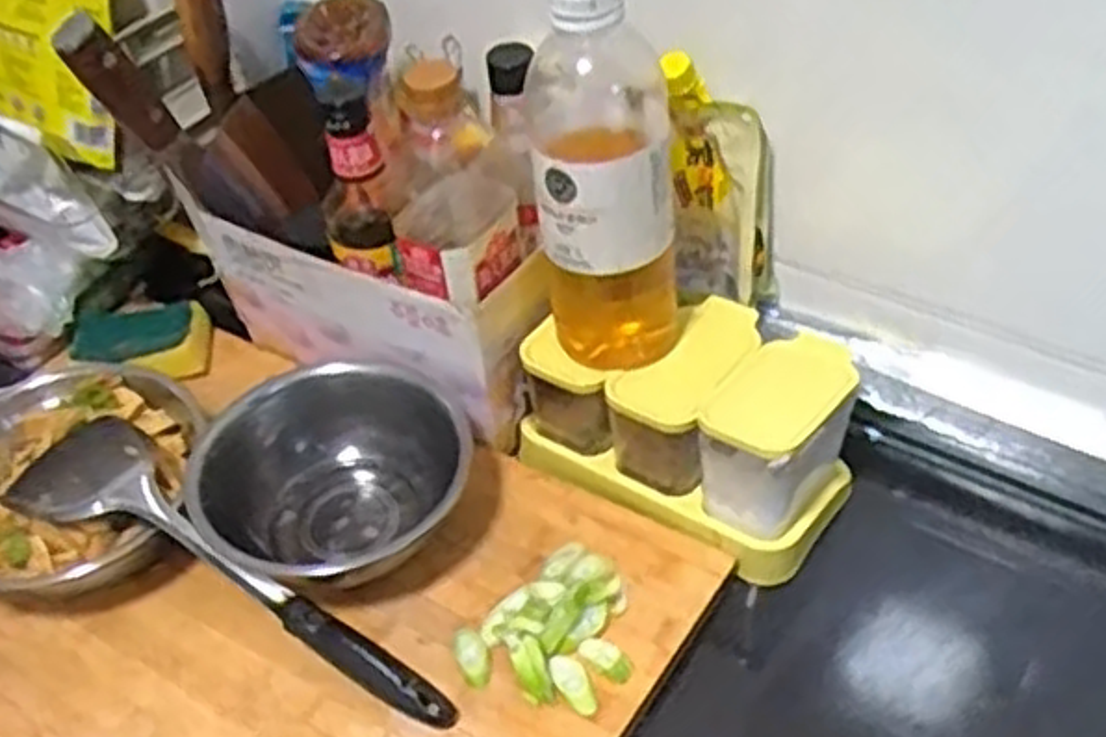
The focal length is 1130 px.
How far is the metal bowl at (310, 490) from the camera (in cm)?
73.7
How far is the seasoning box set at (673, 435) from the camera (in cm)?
74.6
